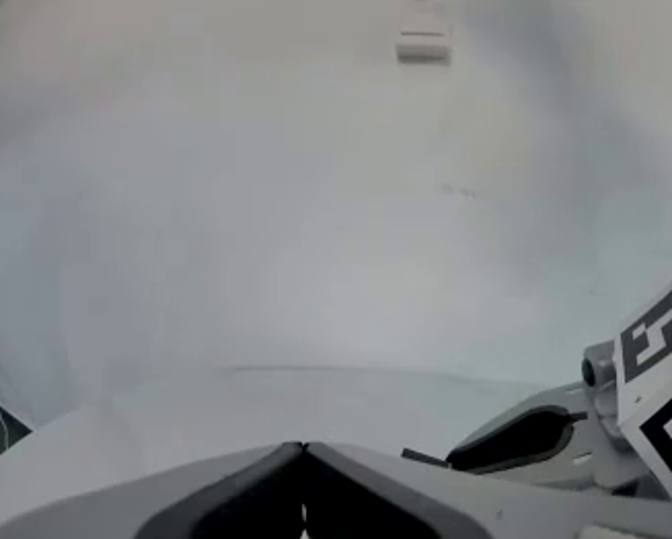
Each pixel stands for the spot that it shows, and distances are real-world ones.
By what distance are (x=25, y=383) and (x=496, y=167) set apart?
5.349ft

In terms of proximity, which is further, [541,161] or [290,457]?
[541,161]

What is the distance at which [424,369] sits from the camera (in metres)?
0.53

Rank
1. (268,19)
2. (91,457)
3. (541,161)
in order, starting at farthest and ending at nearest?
(268,19) → (541,161) → (91,457)

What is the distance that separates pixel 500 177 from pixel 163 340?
29.59 inches

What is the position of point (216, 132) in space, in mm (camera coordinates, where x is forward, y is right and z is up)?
(553, -226, 270)

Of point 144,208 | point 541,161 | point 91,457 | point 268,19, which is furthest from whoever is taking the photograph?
point 144,208

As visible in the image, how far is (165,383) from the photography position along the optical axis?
399 millimetres

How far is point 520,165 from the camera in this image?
46.7cm

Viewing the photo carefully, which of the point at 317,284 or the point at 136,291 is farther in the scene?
the point at 136,291

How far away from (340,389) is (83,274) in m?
0.73

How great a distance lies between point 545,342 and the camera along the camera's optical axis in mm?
487

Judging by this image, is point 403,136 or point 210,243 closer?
point 403,136

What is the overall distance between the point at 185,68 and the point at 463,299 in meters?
0.70

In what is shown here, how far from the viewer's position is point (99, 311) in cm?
67.0

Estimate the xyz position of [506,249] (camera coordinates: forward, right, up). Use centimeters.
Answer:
(48.6, 28.1, 3.5)

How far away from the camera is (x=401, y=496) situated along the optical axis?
6.6 cm

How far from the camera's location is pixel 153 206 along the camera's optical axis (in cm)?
59.9

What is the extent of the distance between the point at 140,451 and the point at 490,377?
546mm

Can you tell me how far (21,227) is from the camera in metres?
0.71

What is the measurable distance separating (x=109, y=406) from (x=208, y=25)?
726 mm

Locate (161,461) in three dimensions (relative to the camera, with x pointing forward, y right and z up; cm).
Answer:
(25.0, -17.5, -19.6)

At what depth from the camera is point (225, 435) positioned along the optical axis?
1.025ft
